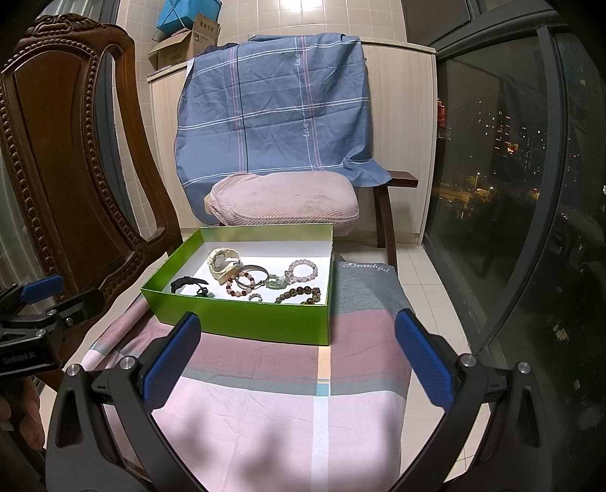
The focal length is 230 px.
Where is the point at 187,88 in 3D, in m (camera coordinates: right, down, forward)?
(-0.570, -0.802, 0.880)

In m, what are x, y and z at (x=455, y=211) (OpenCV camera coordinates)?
(0.721, -0.161, 0.894)

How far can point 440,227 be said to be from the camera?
104.5cm

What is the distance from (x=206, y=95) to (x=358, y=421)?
1.285 meters

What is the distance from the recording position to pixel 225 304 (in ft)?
0.844

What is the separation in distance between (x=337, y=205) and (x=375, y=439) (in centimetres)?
42.9

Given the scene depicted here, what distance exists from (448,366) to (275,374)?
0.228 metres

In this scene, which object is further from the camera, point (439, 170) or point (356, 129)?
point (439, 170)

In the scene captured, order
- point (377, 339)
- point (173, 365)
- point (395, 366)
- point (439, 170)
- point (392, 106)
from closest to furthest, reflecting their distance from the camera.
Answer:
point (173, 365) < point (395, 366) < point (377, 339) < point (392, 106) < point (439, 170)

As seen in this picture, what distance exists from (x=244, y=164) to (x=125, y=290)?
2.722ft

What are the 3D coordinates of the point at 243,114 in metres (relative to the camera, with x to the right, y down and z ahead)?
(-0.264, -0.618, 0.946)

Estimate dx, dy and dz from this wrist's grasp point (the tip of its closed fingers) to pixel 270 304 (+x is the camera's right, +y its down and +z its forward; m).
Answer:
(-0.033, 0.027, 0.117)

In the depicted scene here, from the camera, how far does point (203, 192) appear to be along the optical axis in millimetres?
954

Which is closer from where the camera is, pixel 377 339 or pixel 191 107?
pixel 377 339

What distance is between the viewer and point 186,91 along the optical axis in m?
0.886

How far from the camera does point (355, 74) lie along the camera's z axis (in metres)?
0.811

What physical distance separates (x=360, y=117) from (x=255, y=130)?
482mm

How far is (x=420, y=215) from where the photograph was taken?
1153mm

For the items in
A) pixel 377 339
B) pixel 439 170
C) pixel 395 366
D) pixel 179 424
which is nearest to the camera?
pixel 179 424

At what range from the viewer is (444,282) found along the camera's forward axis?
0.942m

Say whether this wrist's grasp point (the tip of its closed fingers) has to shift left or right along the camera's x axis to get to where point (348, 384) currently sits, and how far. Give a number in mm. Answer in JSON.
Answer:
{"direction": "right", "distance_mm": 53}

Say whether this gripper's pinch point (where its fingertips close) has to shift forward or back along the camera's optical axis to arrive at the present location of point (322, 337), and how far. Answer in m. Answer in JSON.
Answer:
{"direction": "forward", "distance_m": 0.135}

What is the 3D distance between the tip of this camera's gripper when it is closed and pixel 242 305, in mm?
144

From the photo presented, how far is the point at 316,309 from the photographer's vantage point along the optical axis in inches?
9.45

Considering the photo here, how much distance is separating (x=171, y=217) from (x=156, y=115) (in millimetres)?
1114

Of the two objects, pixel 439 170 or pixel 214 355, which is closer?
pixel 214 355

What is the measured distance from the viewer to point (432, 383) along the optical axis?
63 mm
